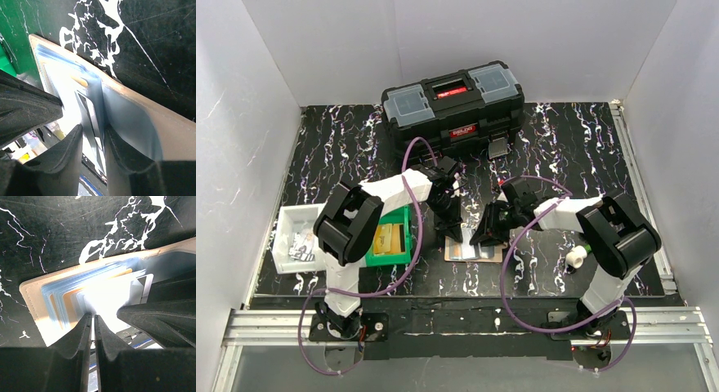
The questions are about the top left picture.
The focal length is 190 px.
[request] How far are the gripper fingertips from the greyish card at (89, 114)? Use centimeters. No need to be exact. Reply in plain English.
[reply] Distance from the claw tips to the greyish card at (89, 114) is estimated at 2 centimetres.
